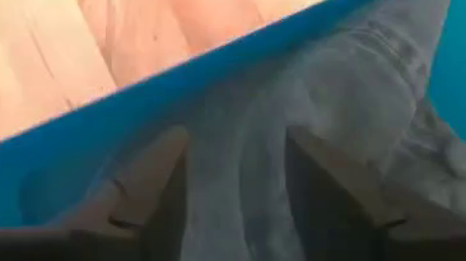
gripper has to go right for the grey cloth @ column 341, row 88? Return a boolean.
true
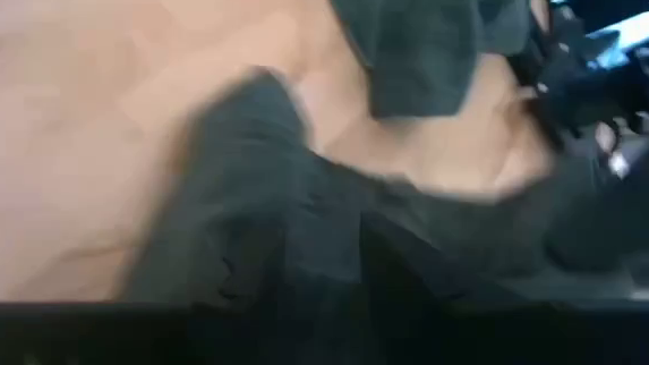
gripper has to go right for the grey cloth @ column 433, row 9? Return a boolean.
true
